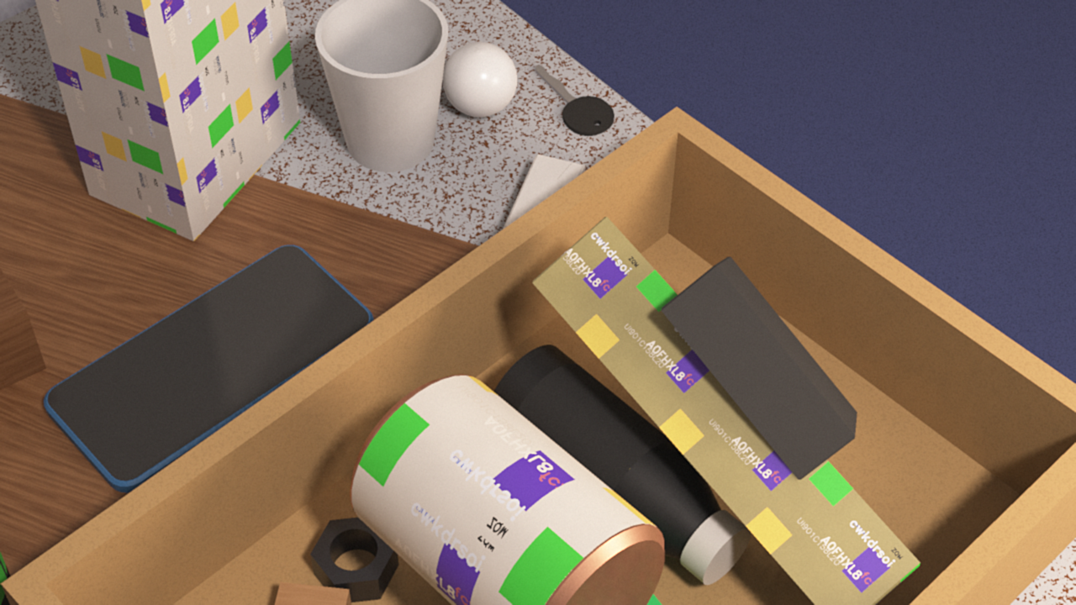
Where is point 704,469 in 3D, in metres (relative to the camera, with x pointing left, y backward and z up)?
(-0.067, -0.713, -0.068)

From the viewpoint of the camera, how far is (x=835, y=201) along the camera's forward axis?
189.0cm

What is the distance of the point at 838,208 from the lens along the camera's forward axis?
74.13 inches

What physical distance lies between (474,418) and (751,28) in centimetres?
145.8

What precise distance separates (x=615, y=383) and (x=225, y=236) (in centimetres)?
21.6

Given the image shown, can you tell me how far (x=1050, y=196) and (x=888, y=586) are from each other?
129.6 cm

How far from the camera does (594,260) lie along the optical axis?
73.6cm

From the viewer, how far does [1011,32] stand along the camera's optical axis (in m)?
2.064

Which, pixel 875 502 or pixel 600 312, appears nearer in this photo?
pixel 600 312

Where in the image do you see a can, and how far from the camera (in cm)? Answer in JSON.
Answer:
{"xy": [498, 506], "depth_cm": 65.4}

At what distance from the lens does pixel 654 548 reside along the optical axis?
0.665m

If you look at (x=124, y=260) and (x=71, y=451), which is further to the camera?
(x=124, y=260)

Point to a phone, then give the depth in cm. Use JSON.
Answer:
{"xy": [203, 365], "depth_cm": 82.6}

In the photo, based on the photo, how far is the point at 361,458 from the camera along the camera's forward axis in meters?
0.686

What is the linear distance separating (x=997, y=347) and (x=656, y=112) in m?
1.246

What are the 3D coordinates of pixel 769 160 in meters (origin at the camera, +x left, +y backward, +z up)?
(-0.254, -1.927, 0.156)

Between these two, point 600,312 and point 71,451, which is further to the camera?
point 71,451

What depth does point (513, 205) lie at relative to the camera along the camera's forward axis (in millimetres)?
905

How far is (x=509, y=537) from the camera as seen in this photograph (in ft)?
2.123
